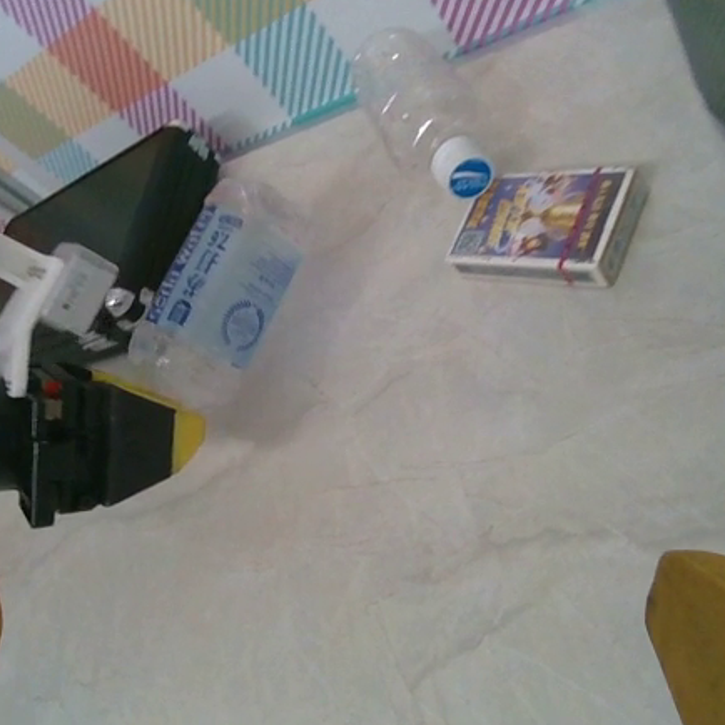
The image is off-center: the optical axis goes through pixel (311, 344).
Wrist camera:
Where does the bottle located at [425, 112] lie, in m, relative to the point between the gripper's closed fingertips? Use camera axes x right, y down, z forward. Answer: (0.065, -0.170, 0.288)
